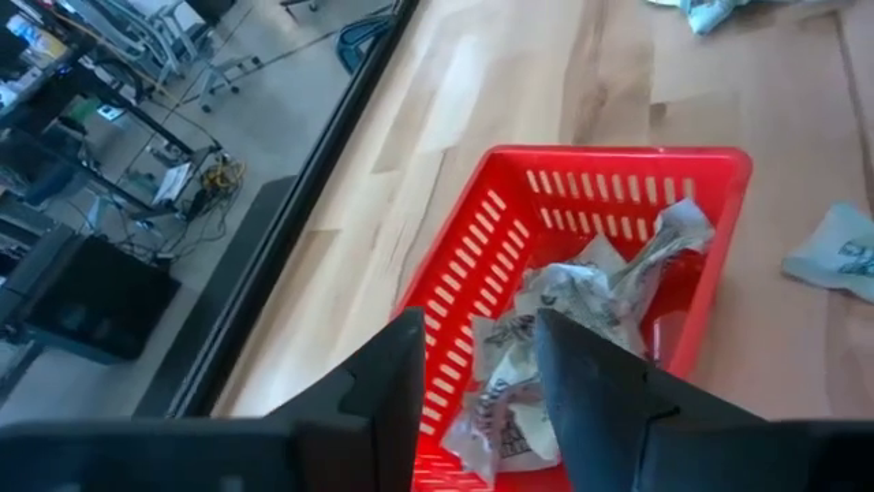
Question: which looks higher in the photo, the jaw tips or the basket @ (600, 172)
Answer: the basket @ (600, 172)

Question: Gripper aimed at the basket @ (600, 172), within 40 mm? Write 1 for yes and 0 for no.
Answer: 0

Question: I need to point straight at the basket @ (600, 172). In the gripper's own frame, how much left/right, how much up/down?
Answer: right: 58 mm and up: 22 mm

